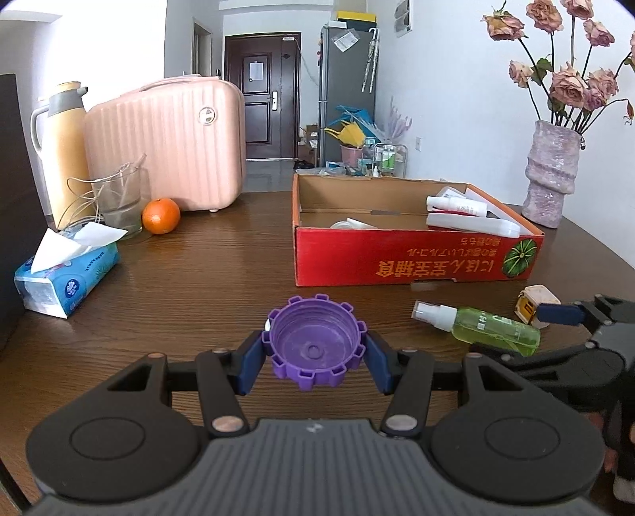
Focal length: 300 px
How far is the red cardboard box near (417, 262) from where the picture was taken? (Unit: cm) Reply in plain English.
It's about 31.3cm away.

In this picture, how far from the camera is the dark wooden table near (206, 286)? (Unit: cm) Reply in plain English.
Around 32.1cm.

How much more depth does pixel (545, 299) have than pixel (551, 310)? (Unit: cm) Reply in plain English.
About 4.0cm further away.

